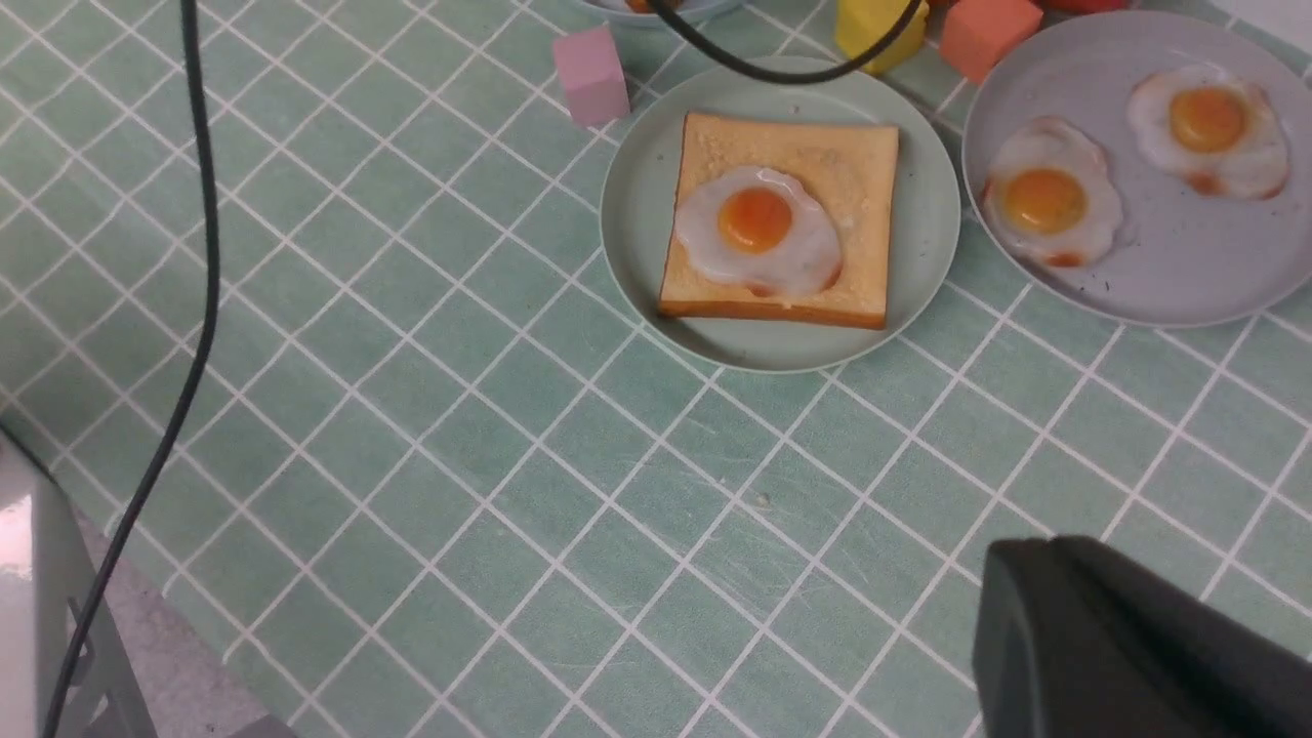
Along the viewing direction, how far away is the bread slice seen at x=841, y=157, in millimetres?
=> 496 millimetres.
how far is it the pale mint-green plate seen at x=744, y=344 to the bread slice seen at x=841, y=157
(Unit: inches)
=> 4.5 inches.
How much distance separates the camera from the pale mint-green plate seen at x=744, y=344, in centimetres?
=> 48.2 centimetres.
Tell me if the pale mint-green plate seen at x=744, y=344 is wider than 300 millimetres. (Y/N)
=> N.
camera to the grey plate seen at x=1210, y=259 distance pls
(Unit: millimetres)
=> 473 millimetres.
